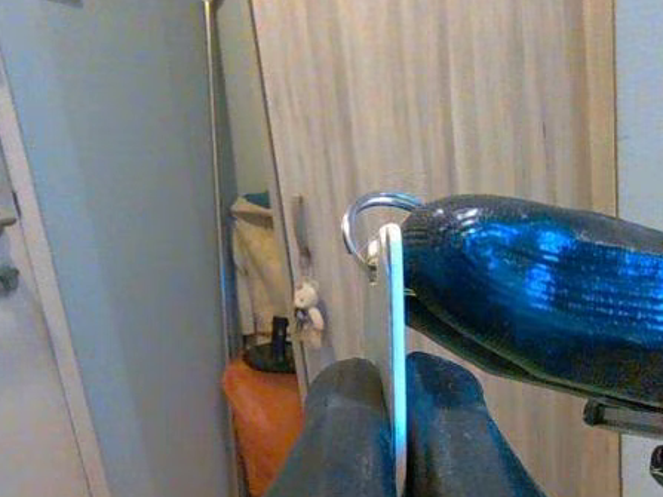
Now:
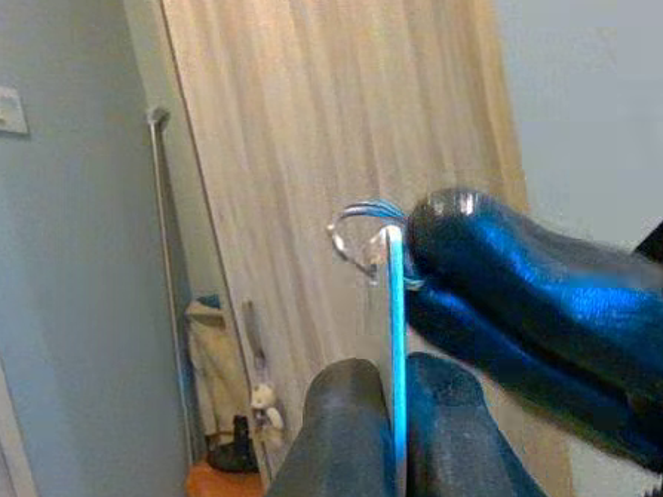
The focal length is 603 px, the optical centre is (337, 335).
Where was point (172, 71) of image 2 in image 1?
out of view
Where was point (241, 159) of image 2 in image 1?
[302, 41]
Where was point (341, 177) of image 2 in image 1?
[410, 66]
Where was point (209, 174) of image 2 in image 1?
[268, 56]
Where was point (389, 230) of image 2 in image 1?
on the gripper
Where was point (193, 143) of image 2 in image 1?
[252, 20]
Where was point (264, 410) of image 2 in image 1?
[306, 309]
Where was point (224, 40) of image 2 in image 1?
out of view
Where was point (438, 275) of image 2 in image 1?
moved
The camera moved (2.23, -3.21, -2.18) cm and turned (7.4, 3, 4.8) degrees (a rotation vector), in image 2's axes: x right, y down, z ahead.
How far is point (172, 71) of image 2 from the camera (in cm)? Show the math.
In image 1: out of view, so can't triangulate
Depth: about 96.3 cm
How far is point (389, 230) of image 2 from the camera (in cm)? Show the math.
In image 1: it moves with the camera, so can't triangulate
Depth: about 9.8 cm
